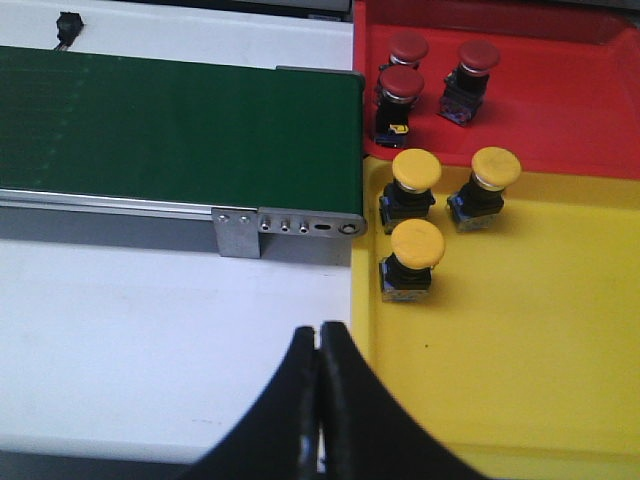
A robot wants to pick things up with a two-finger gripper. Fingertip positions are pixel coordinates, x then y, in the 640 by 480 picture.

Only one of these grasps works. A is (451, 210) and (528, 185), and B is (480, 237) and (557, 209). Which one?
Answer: A

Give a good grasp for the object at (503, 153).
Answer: [[450, 172], [518, 204]]

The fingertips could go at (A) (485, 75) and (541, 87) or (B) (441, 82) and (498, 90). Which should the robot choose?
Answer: B

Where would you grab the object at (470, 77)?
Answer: [[440, 69], [500, 87]]

